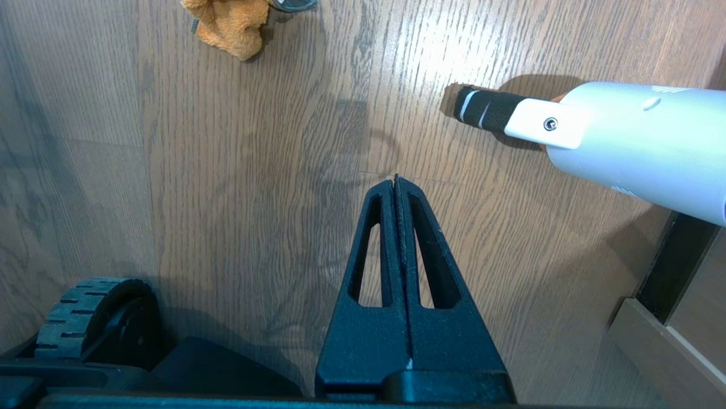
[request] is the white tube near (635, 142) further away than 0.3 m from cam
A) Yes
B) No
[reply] B)
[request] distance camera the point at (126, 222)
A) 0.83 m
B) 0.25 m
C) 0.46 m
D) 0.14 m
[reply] C)
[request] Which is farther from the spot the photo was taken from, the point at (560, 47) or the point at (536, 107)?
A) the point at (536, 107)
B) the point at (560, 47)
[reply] B)
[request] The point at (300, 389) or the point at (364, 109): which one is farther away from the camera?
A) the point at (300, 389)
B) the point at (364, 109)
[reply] A)
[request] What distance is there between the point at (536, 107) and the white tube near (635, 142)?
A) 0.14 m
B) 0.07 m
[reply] B)
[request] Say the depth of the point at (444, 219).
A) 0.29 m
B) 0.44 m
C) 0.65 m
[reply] B)
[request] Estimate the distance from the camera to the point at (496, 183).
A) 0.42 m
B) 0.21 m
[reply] A)
